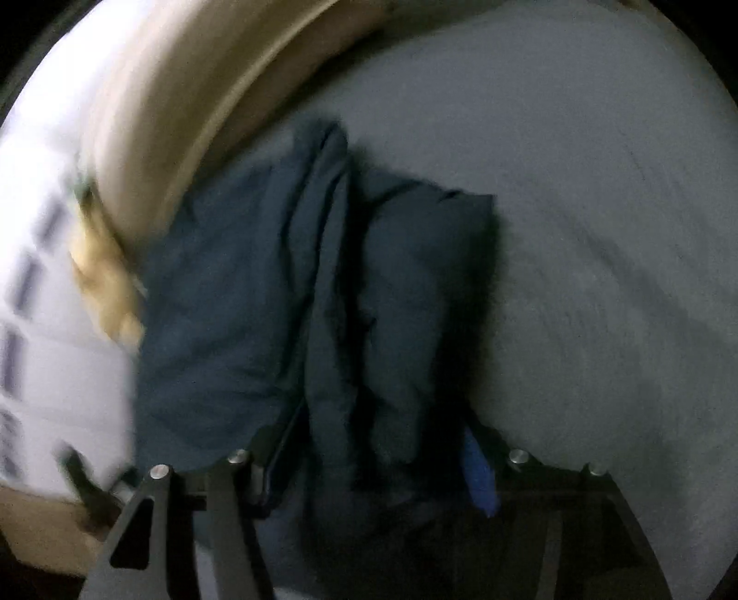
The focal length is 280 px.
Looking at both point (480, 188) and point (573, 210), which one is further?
point (480, 188)

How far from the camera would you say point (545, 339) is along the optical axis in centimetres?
11.0

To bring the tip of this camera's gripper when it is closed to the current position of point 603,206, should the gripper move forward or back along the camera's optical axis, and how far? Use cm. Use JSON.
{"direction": "back", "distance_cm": 2.8}

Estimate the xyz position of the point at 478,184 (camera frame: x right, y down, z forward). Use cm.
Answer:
(6.3, -8.2, 14.6)

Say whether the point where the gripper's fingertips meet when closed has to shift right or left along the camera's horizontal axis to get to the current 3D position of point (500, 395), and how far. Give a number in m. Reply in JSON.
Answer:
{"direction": "right", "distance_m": 0.057}

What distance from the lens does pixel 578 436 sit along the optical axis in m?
0.091

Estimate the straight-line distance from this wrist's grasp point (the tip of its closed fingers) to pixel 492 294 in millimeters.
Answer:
76

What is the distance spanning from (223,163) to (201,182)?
66 mm

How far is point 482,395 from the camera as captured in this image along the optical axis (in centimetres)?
12.2

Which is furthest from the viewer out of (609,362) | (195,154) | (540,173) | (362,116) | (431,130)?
(195,154)

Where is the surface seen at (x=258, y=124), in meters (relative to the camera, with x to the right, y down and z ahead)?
(-0.203, -0.352, 0.382)

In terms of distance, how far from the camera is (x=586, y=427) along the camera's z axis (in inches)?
3.54

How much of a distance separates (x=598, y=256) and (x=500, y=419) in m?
0.092

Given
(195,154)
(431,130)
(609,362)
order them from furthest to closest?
(195,154) → (431,130) → (609,362)

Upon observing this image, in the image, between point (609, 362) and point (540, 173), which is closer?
point (609, 362)

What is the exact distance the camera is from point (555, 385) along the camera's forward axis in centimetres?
10.3

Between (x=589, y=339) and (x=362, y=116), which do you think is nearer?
(x=589, y=339)

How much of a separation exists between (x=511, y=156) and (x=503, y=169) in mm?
12

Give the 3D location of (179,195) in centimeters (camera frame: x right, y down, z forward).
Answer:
(-38.5, -25.5, 42.6)

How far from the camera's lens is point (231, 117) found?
1.122 ft

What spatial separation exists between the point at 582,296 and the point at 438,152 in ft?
0.439

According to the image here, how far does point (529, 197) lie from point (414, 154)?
93 millimetres

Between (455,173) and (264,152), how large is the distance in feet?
1.068

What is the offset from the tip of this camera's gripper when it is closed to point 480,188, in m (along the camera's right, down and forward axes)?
(0.062, -0.115, 0.016)

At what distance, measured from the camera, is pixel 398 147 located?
7.49 inches

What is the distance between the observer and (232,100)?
0.937ft

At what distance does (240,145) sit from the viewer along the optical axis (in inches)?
16.21
